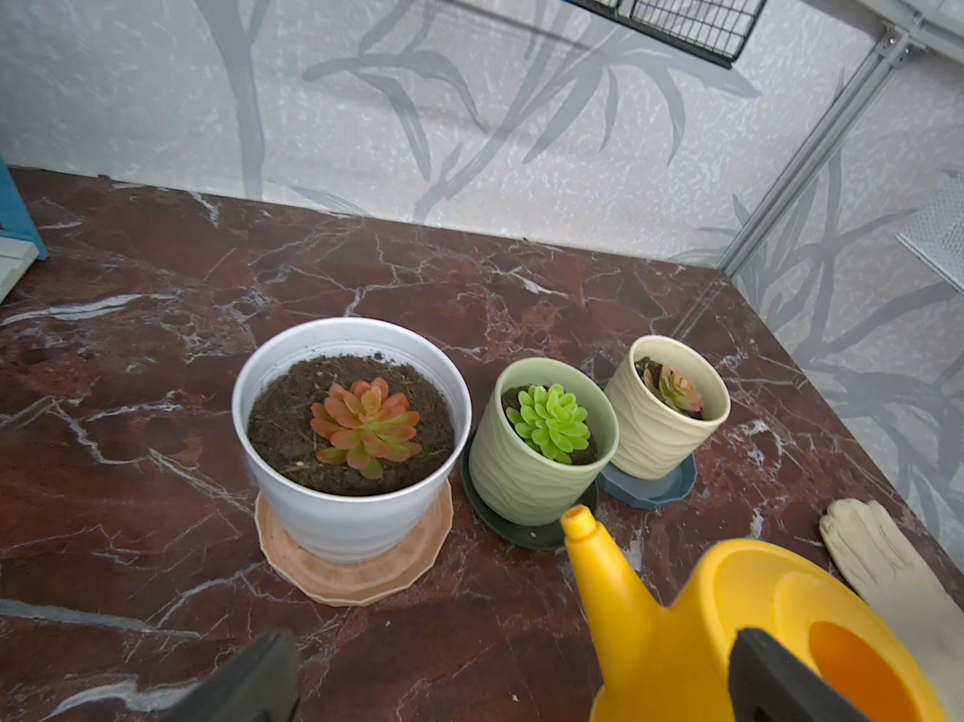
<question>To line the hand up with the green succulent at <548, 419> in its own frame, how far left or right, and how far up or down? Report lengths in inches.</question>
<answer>right by 1.2 in / down by 3.1 in</answer>
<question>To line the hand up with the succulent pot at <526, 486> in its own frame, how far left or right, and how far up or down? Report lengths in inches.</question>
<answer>right by 0.6 in / down by 4.5 in</answer>
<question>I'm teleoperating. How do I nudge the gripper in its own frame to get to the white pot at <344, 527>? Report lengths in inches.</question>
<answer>left by 3.4 in / down by 3.0 in / forward by 4.8 in</answer>
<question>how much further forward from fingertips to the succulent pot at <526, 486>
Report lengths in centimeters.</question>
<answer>roughly 20.6 cm</answer>
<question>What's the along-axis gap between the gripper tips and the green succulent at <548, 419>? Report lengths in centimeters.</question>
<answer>roughly 23.6 cm</answer>
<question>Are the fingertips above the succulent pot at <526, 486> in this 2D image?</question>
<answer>no</answer>
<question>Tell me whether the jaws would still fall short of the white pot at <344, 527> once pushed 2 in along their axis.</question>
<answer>yes</answer>
